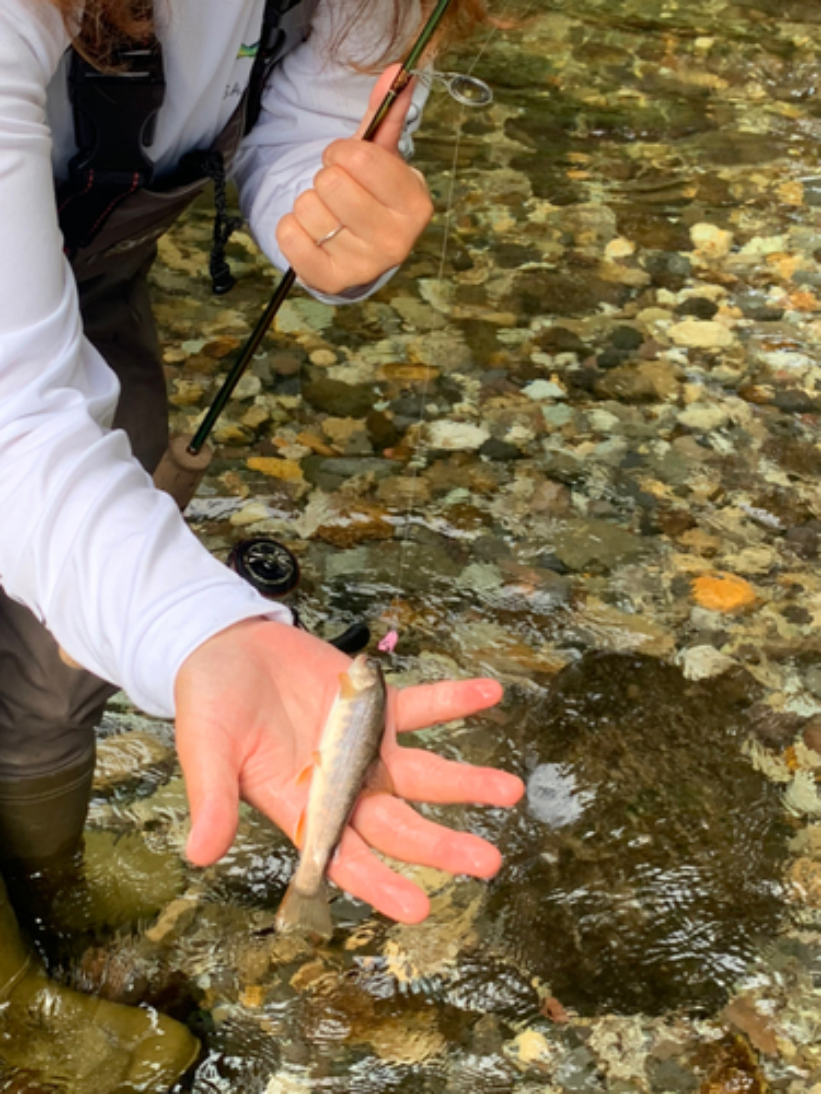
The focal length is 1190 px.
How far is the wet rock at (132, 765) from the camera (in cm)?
288.9
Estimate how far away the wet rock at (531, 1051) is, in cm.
244.3
